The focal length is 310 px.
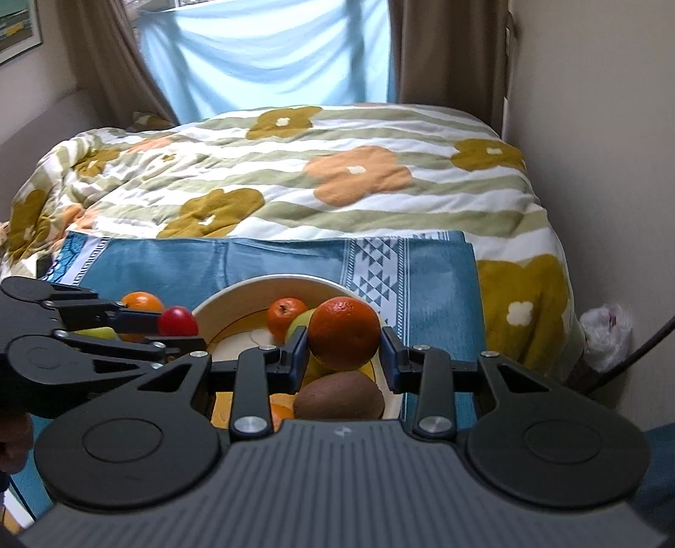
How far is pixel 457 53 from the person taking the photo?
41.53 inches

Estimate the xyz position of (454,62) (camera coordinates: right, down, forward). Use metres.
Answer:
(0.485, -0.846, 1.087)

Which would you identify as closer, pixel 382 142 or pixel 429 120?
pixel 382 142

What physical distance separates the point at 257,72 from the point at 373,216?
3.797 feet

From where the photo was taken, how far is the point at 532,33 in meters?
0.739

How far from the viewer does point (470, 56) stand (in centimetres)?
104.9

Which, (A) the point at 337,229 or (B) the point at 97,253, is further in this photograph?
(A) the point at 337,229

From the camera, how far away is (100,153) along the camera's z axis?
3.540 feet

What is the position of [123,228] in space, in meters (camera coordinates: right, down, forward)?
(-0.659, -0.098, 0.785)

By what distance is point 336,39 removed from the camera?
1.211 m

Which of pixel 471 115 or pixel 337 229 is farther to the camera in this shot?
pixel 471 115

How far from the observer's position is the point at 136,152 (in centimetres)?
103.9

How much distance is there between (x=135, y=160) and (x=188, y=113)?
0.654 metres

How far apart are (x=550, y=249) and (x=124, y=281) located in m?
0.732

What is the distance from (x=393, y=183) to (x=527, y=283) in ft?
1.382

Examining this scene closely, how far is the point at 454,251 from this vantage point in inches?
13.01

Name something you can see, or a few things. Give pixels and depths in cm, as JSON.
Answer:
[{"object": "bowl", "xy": [211, 312], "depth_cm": 27.5}, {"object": "red fruit", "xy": [178, 321], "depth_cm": 20.0}]

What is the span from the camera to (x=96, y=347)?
0.121m
